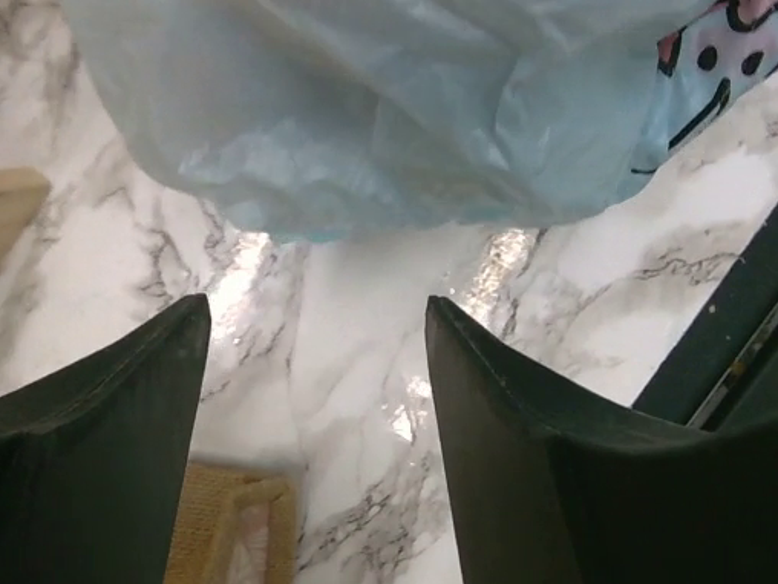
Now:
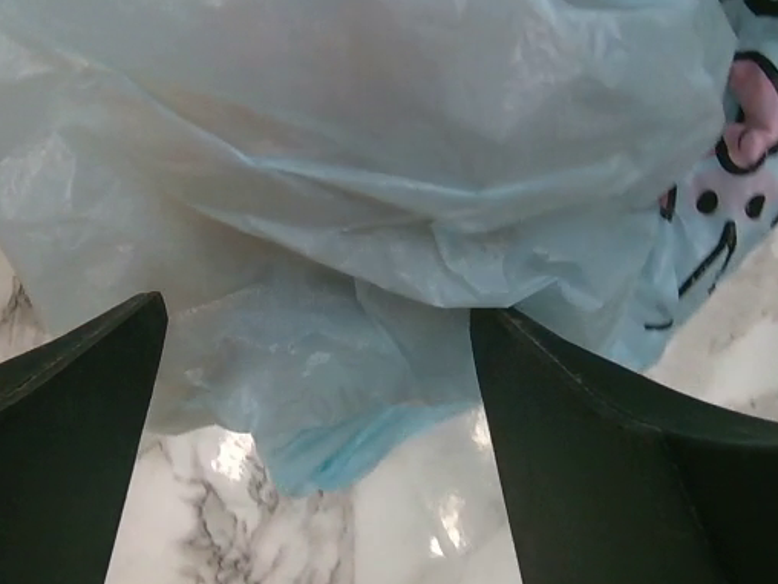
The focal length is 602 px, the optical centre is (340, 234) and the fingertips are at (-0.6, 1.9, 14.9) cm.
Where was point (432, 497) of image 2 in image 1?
[383, 279]
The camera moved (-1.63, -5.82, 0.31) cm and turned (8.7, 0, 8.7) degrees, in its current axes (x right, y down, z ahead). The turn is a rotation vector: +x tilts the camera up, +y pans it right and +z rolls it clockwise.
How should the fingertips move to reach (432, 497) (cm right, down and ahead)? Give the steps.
Match in image 1: (383, 279)
Lens distortion: small
Corrected for the turn = (383, 279) rotated by (-8.7, 0, -8.7) degrees = (397, 365)
Parallax in y = 365 - 497 = -132 px
Pixels from centre = 365 - 234 = 131 px
Depth = (focal length × move down - pixels from centre × move ahead) / parallax = (602 × (-5.82) - 131 × 0.31) / (-132) = (-3503.64 - 40.61) / (-132) = -3544.25 / (-132) = 26.9 cm
Right of the camera = (x - centre x) × depth / focal length = (432 - 340) × 26.9 / 602 = 4.1 cm
Down from the camera = (y - centre y) × depth / focal length = (497 - 234) × 26.9 / 602 = 11.8 cm
From the fingertips = (right, down, depth) - fingertips = (4.1, 11.8, 26.9) - (-0.6, 1.9, 14.9) = (4.7, 9.9, 12.0) cm
Between the fingers? no
